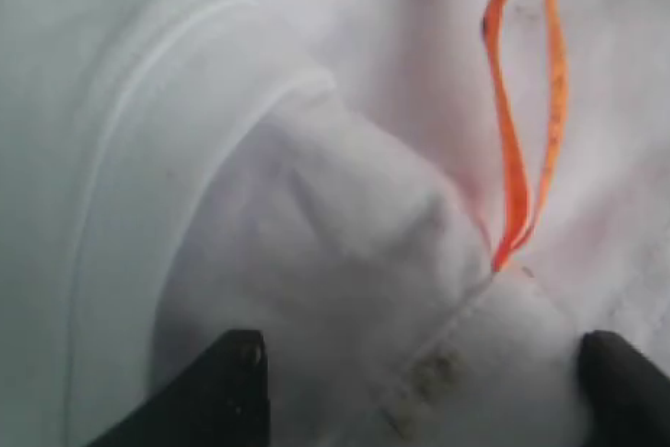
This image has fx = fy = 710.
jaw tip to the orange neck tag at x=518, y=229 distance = 0.03 metres
